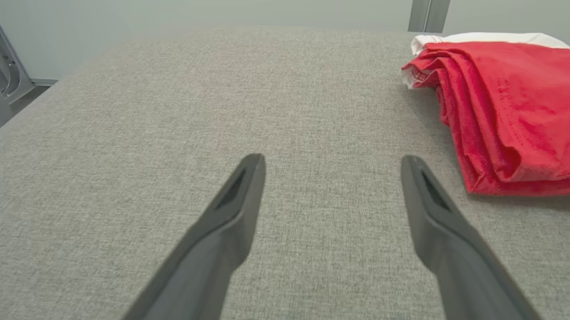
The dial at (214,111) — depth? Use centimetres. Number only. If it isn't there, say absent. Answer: absent
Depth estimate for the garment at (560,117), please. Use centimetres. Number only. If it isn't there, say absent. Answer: 16
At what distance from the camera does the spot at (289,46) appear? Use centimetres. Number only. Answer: 36
